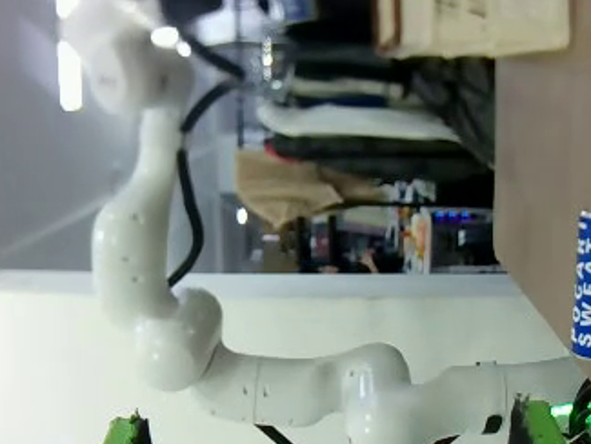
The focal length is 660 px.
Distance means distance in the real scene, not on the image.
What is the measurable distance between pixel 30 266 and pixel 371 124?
154.7 centimetres

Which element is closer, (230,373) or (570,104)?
(570,104)

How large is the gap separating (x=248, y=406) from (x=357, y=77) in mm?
1249

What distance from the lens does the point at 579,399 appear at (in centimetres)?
89.1

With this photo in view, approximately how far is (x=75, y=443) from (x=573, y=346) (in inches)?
72.74

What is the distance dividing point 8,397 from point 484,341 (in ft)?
5.072

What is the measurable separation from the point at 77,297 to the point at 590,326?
1.644 meters

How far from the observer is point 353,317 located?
2004 millimetres

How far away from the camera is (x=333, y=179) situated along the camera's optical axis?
2.013 metres

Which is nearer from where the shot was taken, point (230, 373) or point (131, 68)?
point (131, 68)

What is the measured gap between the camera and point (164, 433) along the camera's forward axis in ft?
6.518

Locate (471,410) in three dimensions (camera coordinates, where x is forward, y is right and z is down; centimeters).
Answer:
(97.1, 27.1, 29.2)

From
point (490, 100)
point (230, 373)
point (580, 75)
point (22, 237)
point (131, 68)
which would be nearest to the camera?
point (580, 75)

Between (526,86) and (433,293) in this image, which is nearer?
(526,86)

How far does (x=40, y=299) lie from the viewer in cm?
190.1

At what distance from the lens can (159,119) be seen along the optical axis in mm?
889

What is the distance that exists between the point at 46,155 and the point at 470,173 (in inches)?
70.74

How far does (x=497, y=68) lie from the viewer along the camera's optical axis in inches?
43.28

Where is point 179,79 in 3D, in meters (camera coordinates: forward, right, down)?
(0.887, -0.161, -0.196)

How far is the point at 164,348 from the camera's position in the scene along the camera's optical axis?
93.9 centimetres

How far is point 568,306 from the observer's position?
28.14 inches

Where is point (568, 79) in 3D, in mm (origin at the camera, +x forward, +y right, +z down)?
(710, 315, -165)

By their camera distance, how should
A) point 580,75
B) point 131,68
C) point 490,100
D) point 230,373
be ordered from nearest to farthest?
point 580,75 < point 131,68 < point 230,373 < point 490,100
